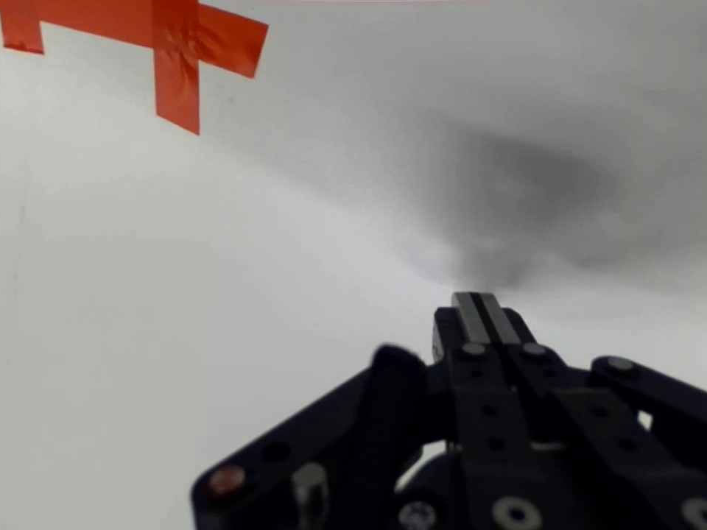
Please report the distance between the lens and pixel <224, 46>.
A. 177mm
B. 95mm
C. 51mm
A

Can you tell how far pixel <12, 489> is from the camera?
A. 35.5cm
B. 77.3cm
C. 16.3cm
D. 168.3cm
A

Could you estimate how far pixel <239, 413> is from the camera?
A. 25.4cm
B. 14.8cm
A

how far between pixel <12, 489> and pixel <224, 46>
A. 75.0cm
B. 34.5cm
B

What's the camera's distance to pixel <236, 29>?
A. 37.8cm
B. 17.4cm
B

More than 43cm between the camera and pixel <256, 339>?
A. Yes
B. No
B

